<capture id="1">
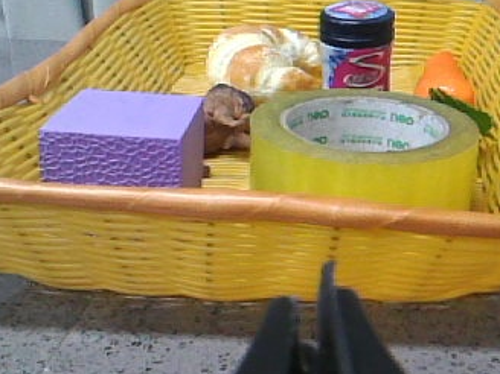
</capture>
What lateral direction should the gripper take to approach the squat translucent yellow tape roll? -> right
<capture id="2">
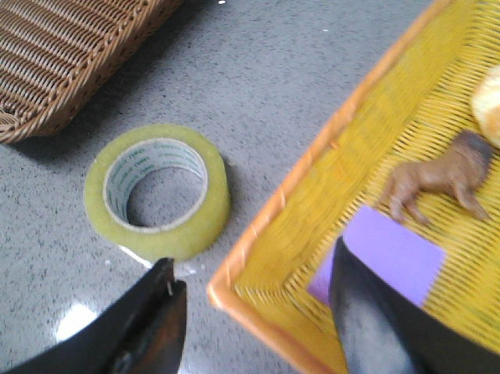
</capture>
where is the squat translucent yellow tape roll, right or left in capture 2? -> left
